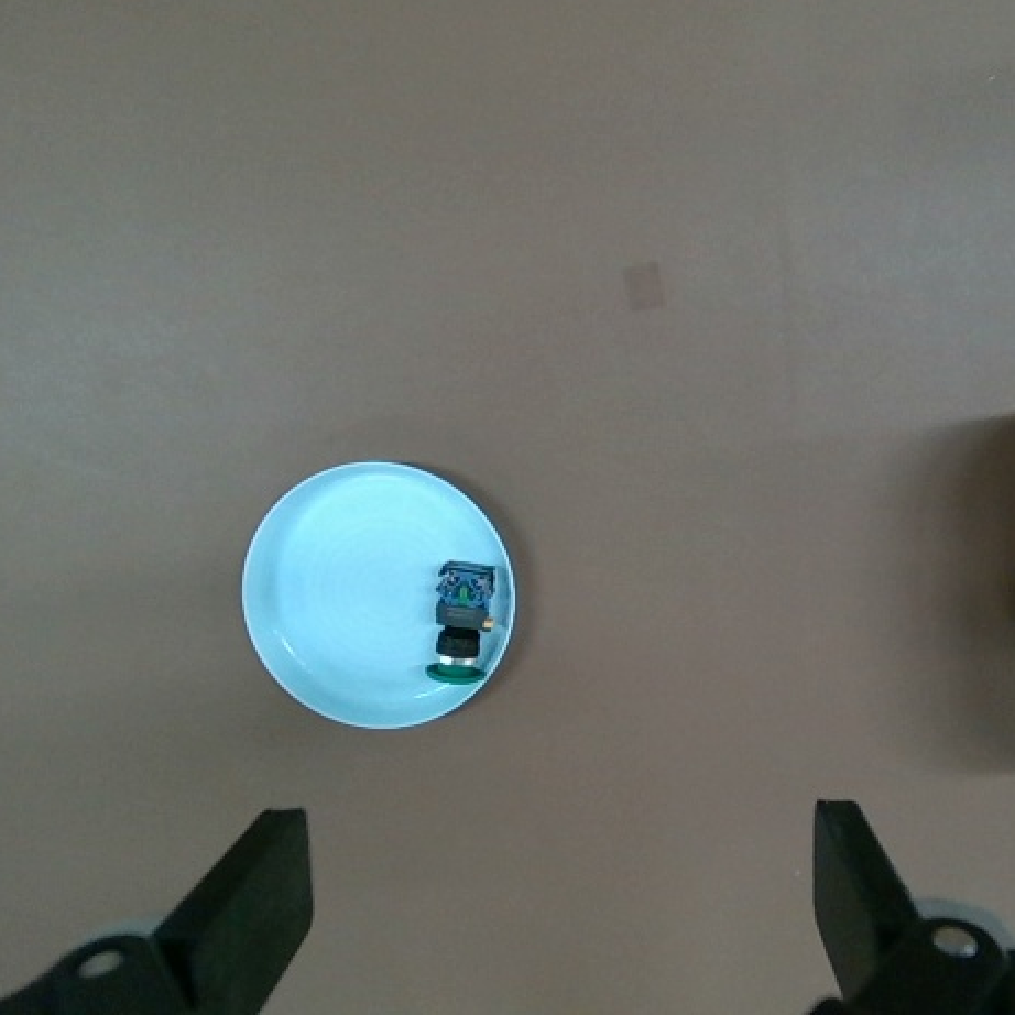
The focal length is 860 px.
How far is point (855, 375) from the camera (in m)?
0.579
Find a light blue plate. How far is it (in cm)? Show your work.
Location: (346, 553)
Endpoints: (282, 499), (475, 692)
Size in the image = √((475 - 282)² + (692 - 499)²) = 273 px
Actual size ≈ 18.5 cm
Depth = focal length · actual size / size in the image = 860 · 18.5 / 273 = 58.3 cm
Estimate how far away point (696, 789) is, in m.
0.612
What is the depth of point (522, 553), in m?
0.592
